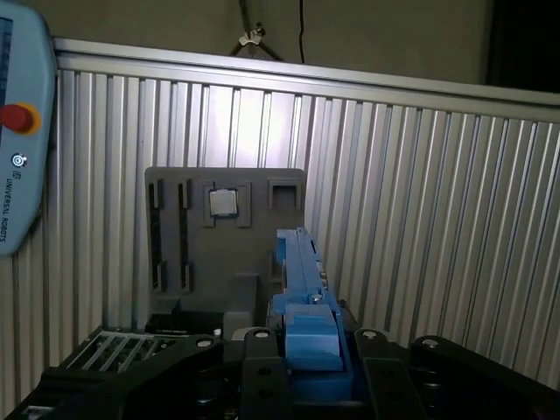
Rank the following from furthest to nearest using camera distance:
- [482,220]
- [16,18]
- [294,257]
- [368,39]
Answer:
[368,39] → [482,220] → [16,18] → [294,257]

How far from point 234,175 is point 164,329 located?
8.08 inches

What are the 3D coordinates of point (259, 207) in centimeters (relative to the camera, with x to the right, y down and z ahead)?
(-2.8, -0.8, 45.2)

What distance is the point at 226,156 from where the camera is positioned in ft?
1.466

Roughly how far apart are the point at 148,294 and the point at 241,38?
2.395 ft

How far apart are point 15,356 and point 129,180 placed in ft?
0.990

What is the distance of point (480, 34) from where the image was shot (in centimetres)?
118.5

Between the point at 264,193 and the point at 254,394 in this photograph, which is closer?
the point at 254,394

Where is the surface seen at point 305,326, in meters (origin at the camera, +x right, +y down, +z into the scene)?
(0.009, 0.040, 0.122)

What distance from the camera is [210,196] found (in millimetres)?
438

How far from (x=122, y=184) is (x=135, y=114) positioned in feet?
0.299

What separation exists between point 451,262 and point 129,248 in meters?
0.445

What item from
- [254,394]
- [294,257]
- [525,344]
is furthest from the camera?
[525,344]

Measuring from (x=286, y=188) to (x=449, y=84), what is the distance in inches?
9.83

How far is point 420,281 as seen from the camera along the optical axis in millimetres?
488

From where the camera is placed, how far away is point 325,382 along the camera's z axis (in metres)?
0.110

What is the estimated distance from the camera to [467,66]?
1.201 m

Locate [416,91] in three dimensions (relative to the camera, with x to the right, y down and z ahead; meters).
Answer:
(0.177, -0.160, 0.447)

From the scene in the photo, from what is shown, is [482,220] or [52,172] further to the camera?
[482,220]

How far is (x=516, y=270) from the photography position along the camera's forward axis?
0.489 metres

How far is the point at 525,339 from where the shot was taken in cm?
50.5

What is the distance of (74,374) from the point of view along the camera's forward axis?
1.146 feet
